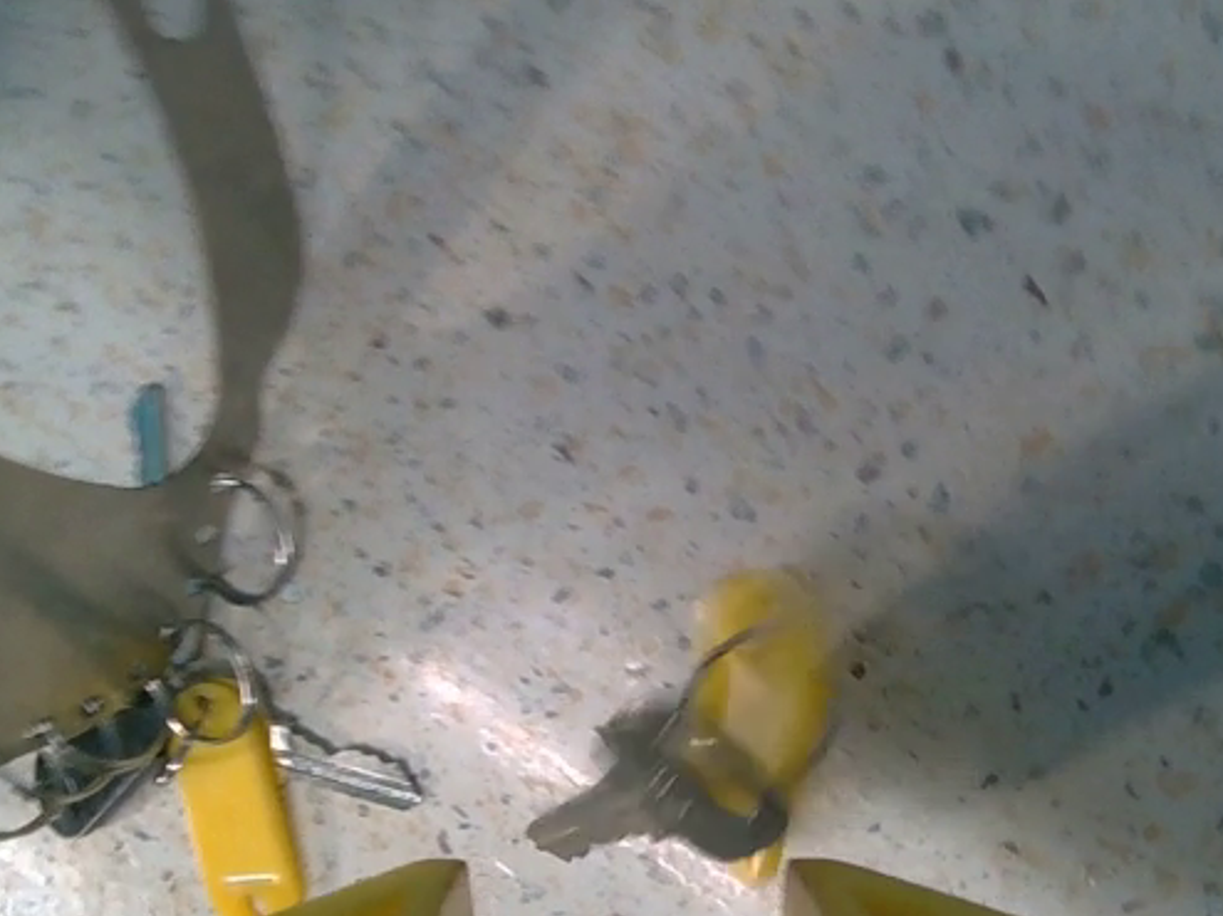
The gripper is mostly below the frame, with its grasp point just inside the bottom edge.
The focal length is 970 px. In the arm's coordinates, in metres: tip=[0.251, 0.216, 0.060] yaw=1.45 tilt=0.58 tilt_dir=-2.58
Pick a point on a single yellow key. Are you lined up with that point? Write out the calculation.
Single yellow key: pixel (746, 714)
Where the gripper would land: (752, 787)
Error right in the picture ≈ -0.001 m
Error up in the picture ≈ 0.010 m
Picture right, in the arm's axes = (cos(yaw), sin(yaw)) = (cos(1.45), sin(1.45)) = (0.121, 0.993)
Picture up, in the arm's axes = (-sin(yaw), cos(yaw)) = (-0.993, 0.121)
Move = error right · picture right + error up · picture up = -0.001 · (0.121, 0.993) + 0.010 · (-0.993, 0.121) = (-0.010, 0.000) m
New position = tip + move = (0.251, 0.216) + (-0.010, 0.000) = (0.241, 0.216) m
Distance to move = √((-0.010)² + 0.000²) = 0.010 m
Lined up (within 0.02 m)? 0.010 < 0.02, so yes
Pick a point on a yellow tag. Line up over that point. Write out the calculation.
Yellow tag: pixel (238, 813)
Where the gripper would land: (752, 787)
Error right in the picture ≈ -0.096 m
Error up in the picture ≈ -0.015 m
Picture right, in the arm's axes = (cos(yaw), sin(yaw)) = (cos(1.45), sin(1.45)) = (0.121, 0.993)
Picture up, in the arm's axes = (-sin(yaw), cos(yaw)) = (-0.993, 0.121)
Move = error right · picture right + error up · picture up = -0.096 · (0.121, 0.993) + (-0.015) · (-0.993, 0.121) = (0.003, -0.097) m
New position = tip + move = (0.251, 0.216) + (0.003, -0.097) = (0.254, 0.119) m
Distance to move = √(0.003² + (-0.097)²) = 0.097 m
Lined up to begin with (within 0.02 m)? 0.097 ≥ 0.02, so no
